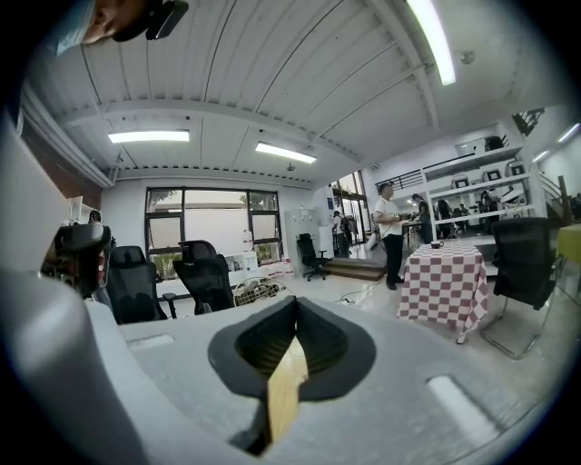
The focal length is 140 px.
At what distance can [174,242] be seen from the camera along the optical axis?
2860 millimetres

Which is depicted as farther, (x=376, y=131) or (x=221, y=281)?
(x=376, y=131)

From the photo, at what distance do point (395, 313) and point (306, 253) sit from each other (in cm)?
258.7

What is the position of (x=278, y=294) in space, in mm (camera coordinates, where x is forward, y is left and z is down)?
(2633, 293, 1316)

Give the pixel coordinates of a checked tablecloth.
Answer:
(444,273)

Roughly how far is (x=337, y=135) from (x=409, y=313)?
10.296 feet

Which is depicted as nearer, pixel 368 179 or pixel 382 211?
pixel 382 211

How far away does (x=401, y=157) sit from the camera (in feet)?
19.219

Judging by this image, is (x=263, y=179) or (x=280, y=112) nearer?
(x=280, y=112)

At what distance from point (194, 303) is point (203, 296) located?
2090 millimetres

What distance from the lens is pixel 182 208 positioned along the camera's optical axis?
9.932ft

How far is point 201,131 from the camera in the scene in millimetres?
1824

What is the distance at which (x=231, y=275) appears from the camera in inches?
129.88

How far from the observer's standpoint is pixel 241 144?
8.025 feet

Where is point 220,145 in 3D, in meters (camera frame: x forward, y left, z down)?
(2.333, 1.459, -1.695)

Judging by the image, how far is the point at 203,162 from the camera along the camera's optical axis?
2.735 m

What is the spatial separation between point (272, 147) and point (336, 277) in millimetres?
3233

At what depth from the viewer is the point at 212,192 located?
11.621ft
